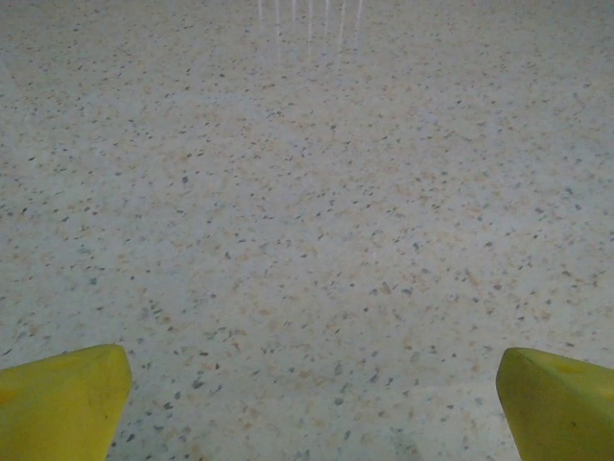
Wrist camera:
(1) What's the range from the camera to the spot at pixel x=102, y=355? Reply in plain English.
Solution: The spot at pixel x=102, y=355 sits 8.3 centimetres from the camera.
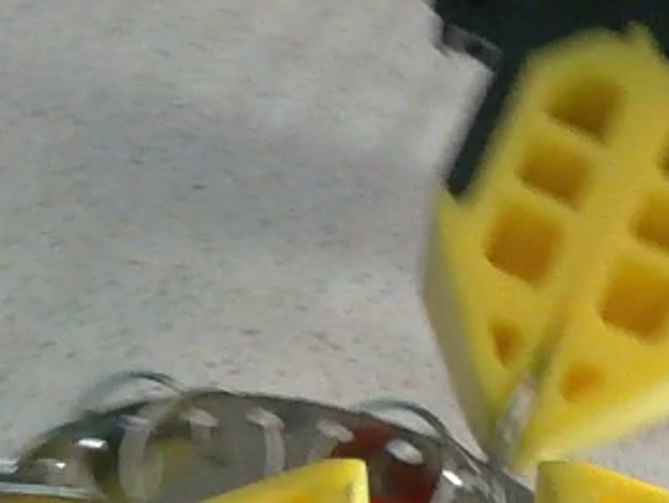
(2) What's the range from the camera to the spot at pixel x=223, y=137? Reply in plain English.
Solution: The spot at pixel x=223, y=137 sits 47.1 centimetres from the camera.
